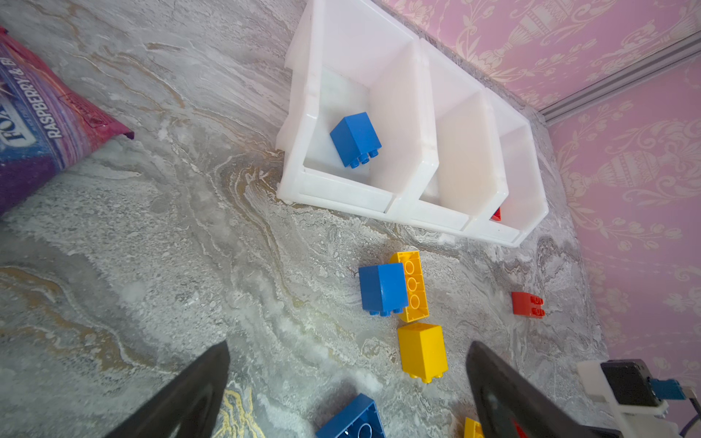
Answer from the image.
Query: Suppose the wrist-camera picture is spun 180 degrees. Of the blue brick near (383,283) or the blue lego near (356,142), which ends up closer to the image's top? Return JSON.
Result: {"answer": "the blue brick"}
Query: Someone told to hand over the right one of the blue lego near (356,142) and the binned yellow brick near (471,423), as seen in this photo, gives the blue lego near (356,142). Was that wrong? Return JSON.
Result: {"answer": "yes"}
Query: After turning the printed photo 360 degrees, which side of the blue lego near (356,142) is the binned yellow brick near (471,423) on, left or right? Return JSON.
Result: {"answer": "right"}
